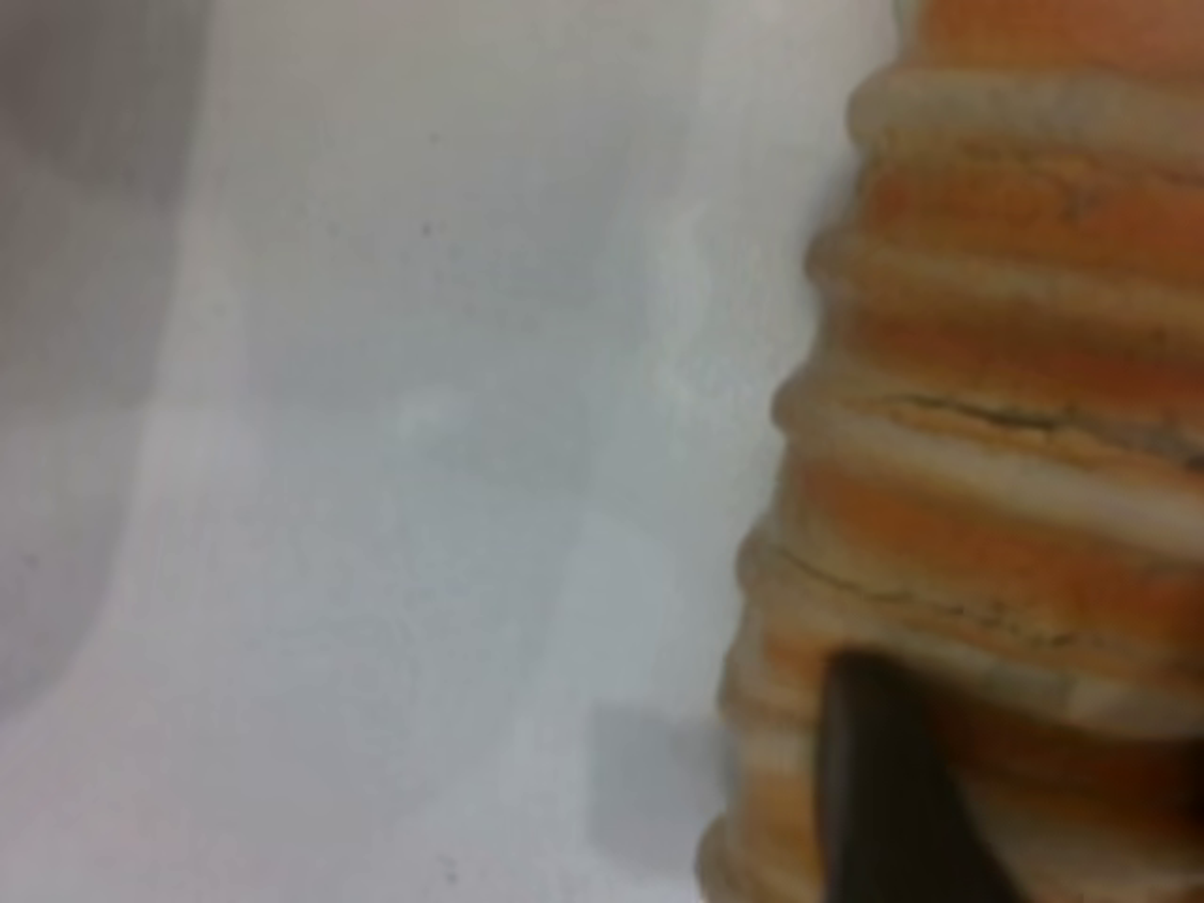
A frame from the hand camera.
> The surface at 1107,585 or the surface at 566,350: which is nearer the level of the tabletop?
It's the surface at 566,350.
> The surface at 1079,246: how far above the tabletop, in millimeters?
Its height is 43 millimetres.
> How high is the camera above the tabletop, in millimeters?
The camera is at 162 millimetres.
